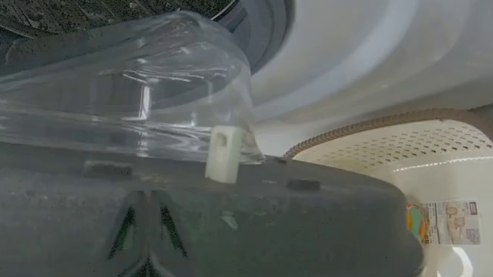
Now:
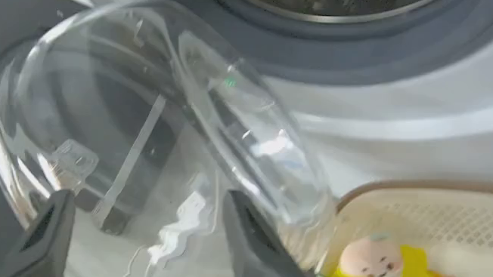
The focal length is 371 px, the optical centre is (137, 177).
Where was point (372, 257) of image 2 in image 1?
hidden
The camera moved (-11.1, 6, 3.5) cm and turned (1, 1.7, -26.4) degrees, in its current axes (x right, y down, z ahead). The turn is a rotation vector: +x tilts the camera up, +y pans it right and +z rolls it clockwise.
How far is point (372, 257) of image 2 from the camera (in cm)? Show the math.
Same point in image 1: hidden, so can't triangulate
Estimated depth ≈ 46.5 cm
